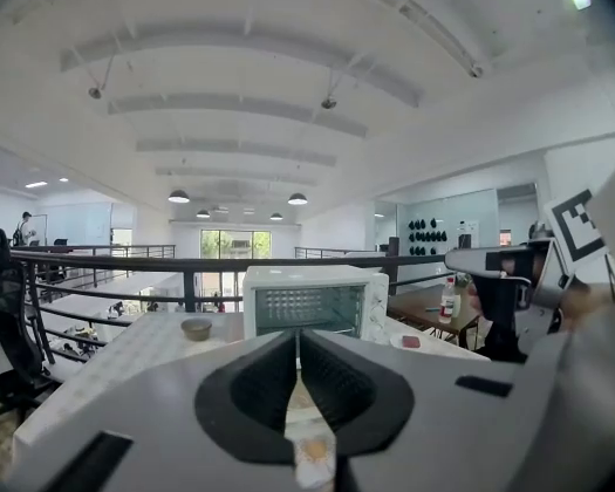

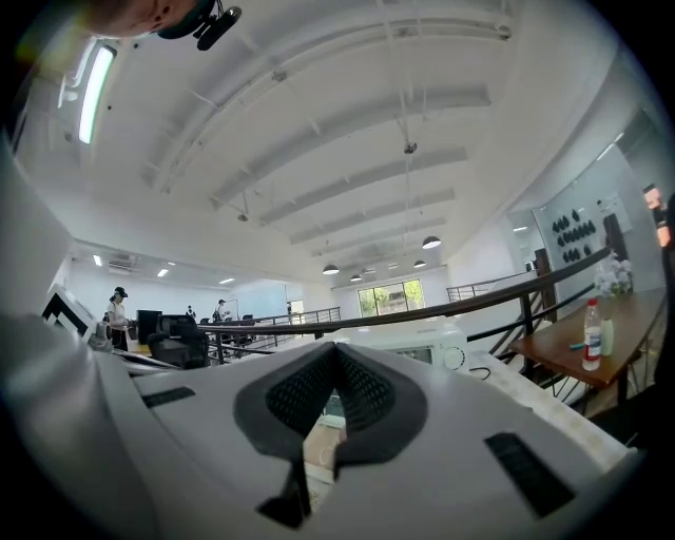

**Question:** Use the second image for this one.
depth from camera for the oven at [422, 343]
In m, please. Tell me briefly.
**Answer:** The oven at [422, 343] sits 0.32 m from the camera.

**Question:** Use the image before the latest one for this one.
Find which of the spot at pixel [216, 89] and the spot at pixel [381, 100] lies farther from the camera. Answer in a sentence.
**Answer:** Of the spot at pixel [216, 89] and the spot at pixel [381, 100], the more remote from the camera is the spot at pixel [381, 100].

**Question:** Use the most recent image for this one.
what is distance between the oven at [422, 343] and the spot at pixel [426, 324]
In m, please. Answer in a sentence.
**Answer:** The distance from the oven at [422, 343] to the spot at pixel [426, 324] is 0.14 m.

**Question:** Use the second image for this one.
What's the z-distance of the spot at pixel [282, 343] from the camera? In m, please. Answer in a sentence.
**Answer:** Along the camera's viewing axis, the spot at pixel [282, 343] is 4.19 m out.

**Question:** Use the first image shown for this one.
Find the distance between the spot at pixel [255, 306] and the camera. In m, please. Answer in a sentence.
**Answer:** The estimated depth of the spot at pixel [255, 306] from the camera is 0.41 m.

